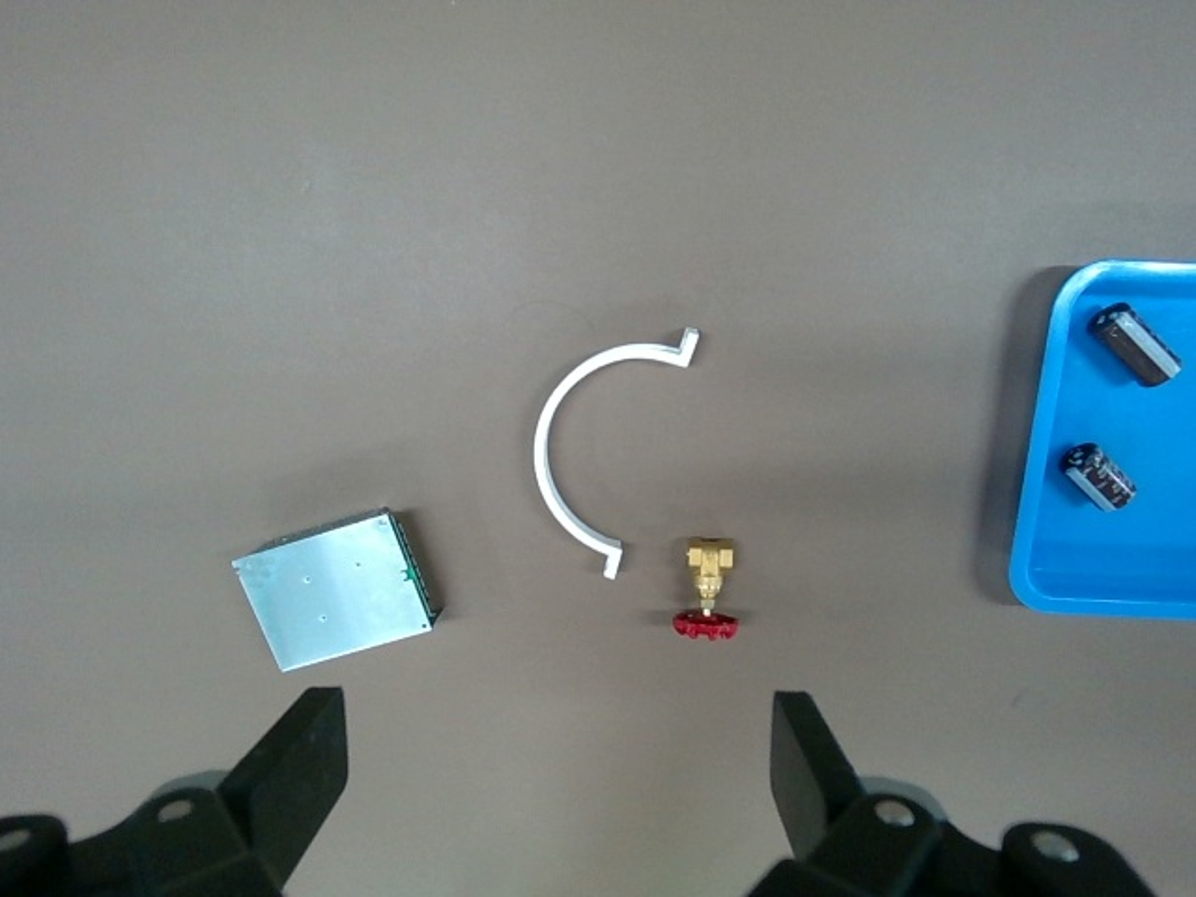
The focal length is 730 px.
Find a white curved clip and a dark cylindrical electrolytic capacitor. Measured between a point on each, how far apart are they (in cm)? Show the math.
White curved clip: pixel (679, 355), depth ~ 52.2 cm
Dark cylindrical electrolytic capacitor: pixel (1090, 468), depth ~ 52.8 cm
Offset in the image plane ~ 31.4 cm
Depth offset = 52.8 - 52.2 = 0.6 cm
Distance = sqrt(offset in the image plane**2 + depth offset**2) = sqrt(31.4**2 + 0.6**2) = 31.4 cm
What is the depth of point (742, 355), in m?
0.547
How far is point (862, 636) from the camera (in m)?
0.592
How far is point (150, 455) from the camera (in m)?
0.573
